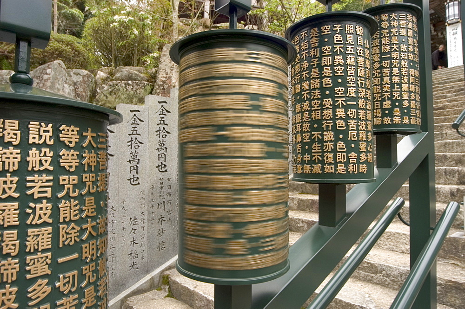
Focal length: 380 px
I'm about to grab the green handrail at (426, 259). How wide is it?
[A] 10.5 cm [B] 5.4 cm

[B]

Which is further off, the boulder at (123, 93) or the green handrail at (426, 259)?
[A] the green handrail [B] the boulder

[B]

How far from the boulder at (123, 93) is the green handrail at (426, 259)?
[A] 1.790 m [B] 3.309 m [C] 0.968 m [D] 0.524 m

[B]

